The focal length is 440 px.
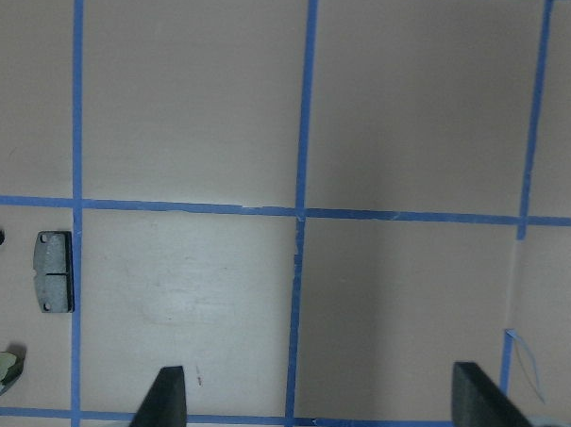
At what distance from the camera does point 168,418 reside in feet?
0.408

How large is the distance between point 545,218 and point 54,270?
0.534 m

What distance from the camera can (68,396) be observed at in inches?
19.24

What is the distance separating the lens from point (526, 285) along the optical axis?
0.487m

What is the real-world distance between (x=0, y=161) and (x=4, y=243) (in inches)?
3.49

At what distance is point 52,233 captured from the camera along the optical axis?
467 mm

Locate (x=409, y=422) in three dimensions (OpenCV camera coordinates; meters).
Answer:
(0.141, 0.240, 0.499)

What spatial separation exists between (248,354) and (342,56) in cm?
34.0

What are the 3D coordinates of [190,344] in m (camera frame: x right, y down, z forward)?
(-0.106, 0.146, 0.486)

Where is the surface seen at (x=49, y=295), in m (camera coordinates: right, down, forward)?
(-0.255, 0.089, 0.470)

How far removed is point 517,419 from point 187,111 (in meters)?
0.419

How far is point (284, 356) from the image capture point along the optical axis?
48.9 centimetres

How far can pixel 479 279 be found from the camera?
19.10 inches

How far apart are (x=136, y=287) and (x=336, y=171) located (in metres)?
0.253

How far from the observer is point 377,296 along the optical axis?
48.5cm

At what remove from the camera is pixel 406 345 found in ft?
1.610

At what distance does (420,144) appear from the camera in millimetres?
470

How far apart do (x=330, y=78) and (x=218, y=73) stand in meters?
0.118

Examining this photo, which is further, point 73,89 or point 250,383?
point 250,383
